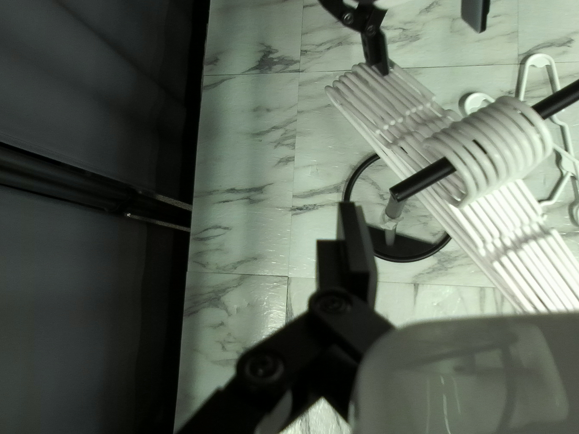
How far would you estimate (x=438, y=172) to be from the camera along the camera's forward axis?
263mm

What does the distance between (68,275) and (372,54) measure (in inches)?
18.48

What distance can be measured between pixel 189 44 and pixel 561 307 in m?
0.807

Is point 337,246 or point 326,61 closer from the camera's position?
point 337,246

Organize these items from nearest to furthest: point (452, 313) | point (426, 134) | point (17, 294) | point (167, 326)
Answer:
point (426, 134) → point (17, 294) → point (452, 313) → point (167, 326)

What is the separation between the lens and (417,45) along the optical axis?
2.080 ft

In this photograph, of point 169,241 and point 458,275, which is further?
point 169,241

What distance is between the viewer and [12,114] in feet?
1.620

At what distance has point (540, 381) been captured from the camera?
0.228 ft

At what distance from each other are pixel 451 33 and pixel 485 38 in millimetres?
47

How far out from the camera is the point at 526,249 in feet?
1.109

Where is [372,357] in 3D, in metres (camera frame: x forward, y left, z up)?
(0.082, -0.015, -0.026)

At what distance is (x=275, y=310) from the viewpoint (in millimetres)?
622

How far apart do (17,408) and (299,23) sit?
0.630 meters

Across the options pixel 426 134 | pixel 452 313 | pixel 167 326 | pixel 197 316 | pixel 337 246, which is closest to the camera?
pixel 337 246

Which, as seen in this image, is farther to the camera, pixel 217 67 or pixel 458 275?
pixel 217 67

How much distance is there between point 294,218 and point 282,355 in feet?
1.767

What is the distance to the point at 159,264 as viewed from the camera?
803mm

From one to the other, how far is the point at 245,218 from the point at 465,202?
0.406 metres

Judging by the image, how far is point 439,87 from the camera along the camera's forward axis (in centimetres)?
61.8

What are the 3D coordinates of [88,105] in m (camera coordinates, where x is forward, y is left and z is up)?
(0.609, 0.270, 0.150)

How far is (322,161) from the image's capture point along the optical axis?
2.100 feet

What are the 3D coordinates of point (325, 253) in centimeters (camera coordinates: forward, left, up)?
(13.3, -1.1, -1.1)
